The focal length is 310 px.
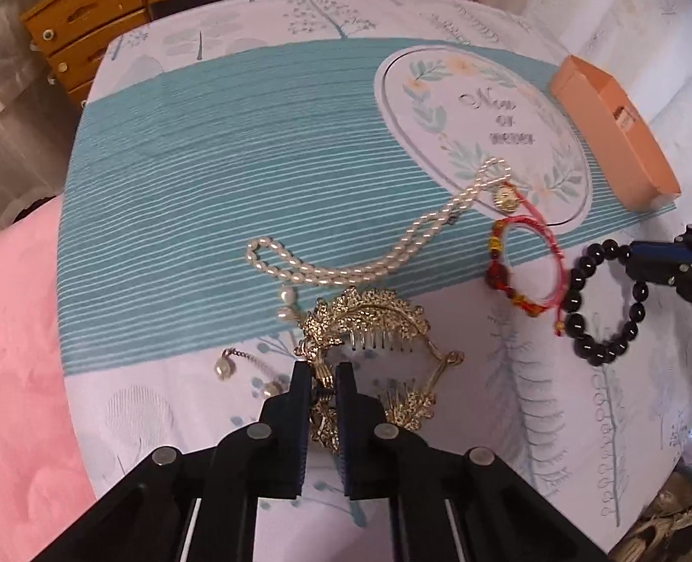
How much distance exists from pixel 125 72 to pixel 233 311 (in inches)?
10.59

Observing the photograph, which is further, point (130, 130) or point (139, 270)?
point (130, 130)

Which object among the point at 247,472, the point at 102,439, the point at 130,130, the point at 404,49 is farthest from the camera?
the point at 404,49

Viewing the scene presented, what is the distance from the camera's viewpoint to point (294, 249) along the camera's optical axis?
0.513 ft

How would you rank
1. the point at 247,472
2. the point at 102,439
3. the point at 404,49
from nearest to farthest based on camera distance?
the point at 247,472 < the point at 102,439 < the point at 404,49

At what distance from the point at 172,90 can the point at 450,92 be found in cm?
22.2

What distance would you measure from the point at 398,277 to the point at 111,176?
197mm

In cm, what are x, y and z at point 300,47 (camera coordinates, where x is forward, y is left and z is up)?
(20.8, 3.5, 19.9)

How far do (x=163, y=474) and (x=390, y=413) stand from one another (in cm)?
10.2

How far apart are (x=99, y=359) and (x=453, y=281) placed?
20.0cm

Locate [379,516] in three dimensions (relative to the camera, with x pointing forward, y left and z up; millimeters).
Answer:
(122, -19, -117)

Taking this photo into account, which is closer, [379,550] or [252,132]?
[379,550]

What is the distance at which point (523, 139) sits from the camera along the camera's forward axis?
0.669 feet

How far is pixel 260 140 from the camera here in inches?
6.84

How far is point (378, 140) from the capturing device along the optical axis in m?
0.182

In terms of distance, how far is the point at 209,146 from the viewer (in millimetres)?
170

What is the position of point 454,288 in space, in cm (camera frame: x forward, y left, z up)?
(16.0, -5.8, -0.4)

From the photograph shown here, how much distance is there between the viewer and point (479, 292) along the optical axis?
16.1 centimetres

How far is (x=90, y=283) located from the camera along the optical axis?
5.42 inches

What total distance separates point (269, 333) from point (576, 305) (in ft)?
0.605

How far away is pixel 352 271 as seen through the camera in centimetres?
15.5

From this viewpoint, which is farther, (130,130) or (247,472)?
(130,130)

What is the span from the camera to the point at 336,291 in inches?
5.99
